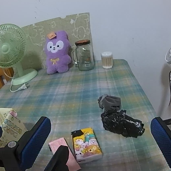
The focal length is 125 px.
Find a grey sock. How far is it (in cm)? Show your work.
Location: (110, 102)
Edge pixels: (98, 103), (120, 101)
Apparent size = sqrt((120 - 98)**2 + (103 - 101)**2) = 22 px
Real size ~ 6.1 cm
Depth = focal length * real size / apparent size = 125 * 6.1 / 22 = 34.7 cm
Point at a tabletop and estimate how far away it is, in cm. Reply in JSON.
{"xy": [81, 89], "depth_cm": 45.5}
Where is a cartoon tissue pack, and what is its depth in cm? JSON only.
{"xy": [86, 145], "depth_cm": 22.6}
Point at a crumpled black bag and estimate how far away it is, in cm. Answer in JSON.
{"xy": [121, 123], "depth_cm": 25.8}
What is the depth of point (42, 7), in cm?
53.0
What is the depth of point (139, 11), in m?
0.573
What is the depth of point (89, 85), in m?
0.478
